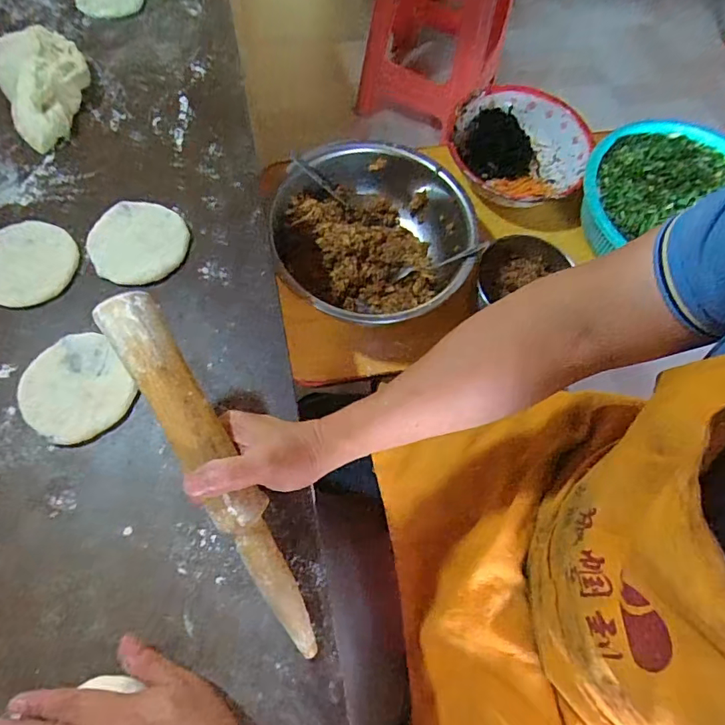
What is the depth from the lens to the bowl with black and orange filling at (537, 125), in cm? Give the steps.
Opposite edges: (448, 144), (593, 144)
Actual size across the view ≈ 23.7 cm
Size in pixels = 593 - 448 = 145 px
Focal length ≈ 490 px
Distance from the camera = focal length × actual size / size in pixels = 490 × 23.7 / 145 = 80.1 cm
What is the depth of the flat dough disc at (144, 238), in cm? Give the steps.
Opposite edges: (85, 245), (190, 244)
Actual size across the view ≈ 11.2 cm
Size in pixels = √((190 - 85)² + (245 - 244)²) = 105 px
Distance from the camera = focal length × actual size / size in pixels = 490 × 11.2 / 105 = 52.3 cm
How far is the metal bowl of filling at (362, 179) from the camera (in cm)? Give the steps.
Opposite edges: (270, 233), (479, 233)
Actual size across the view ≈ 29.5 cm
Size in pixels = 479 - 270 = 209 px
Distance from the camera = focal length × actual size / size in pixels = 490 × 29.5 / 209 = 69.2 cm
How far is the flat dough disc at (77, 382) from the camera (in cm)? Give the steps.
Opposite edges: (23, 419), (118, 357)
Actual size across the view ≈ 10.6 cm
Size in pixels = √((118 - 23)² + (419 - 357)²) = 113 px
Distance from the camera = focal length × actual size / size in pixels = 490 × 10.6 / 113 = 46.0 cm
